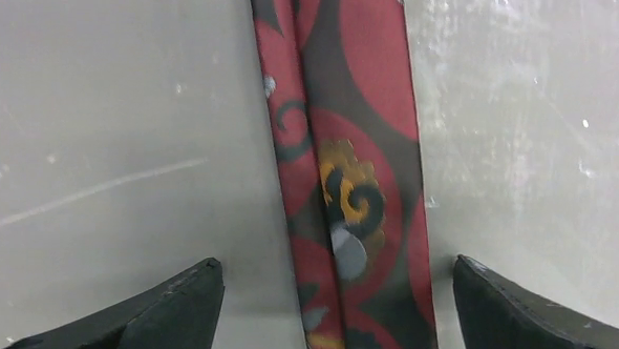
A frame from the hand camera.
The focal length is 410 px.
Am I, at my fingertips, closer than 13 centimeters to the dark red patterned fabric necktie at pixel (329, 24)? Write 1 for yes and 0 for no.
1
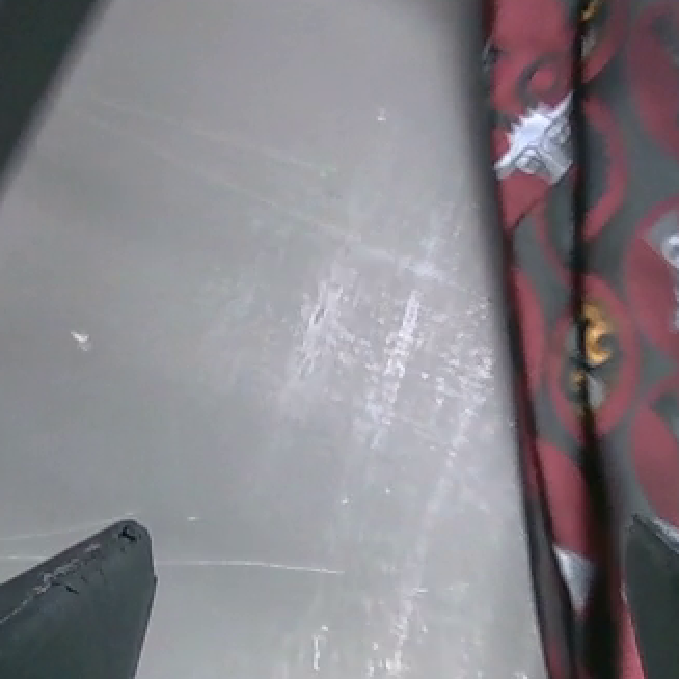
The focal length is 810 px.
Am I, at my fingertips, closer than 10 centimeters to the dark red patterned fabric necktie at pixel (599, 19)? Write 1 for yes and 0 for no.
0
